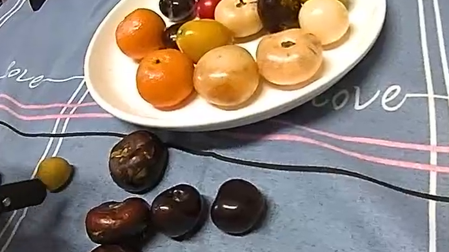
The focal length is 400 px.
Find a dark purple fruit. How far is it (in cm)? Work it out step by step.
Position in the image: (239, 205)
Edges: (227, 233), (250, 182)
Span in the image = sqrt((250 - 227)^2 + (233 - 182)^2) = 56 px
Physical span ≈ 3.1 cm
Depth = focal length * physical span / span in the image = 400 * 3.1 / 56 = 22.1 cm
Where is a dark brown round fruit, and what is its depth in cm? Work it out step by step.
Position in the image: (139, 156)
Edges: (116, 183), (160, 140)
Span in the image = sqrt((160 - 116)^2 + (183 - 140)^2) = 62 px
Physical span ≈ 4.2 cm
Depth = focal length * physical span / span in the image = 400 * 4.2 / 62 = 27.1 cm
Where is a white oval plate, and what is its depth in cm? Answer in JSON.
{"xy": [110, 72], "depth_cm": 32.6}
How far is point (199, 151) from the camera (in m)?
0.271
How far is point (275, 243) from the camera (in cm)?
21.7
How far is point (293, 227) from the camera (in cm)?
21.9
